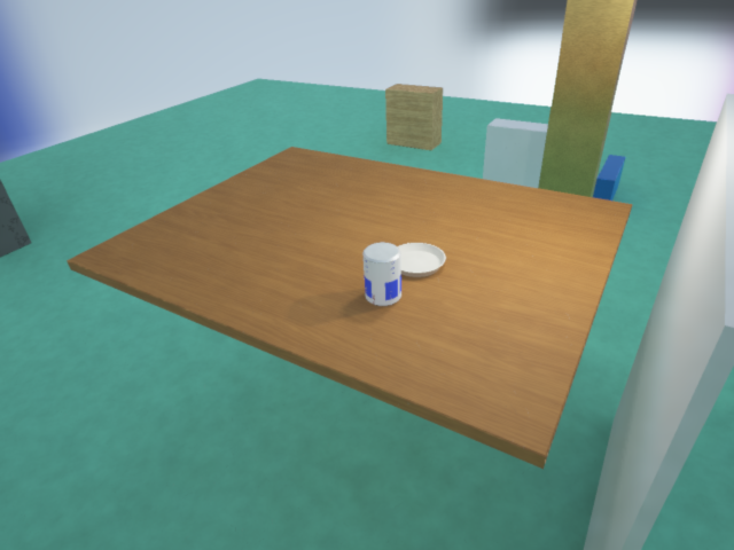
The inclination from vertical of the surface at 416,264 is 90 deg.
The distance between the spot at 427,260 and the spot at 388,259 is 21.0cm.
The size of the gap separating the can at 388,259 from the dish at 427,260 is 4.2cm.
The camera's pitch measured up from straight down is 56 deg.
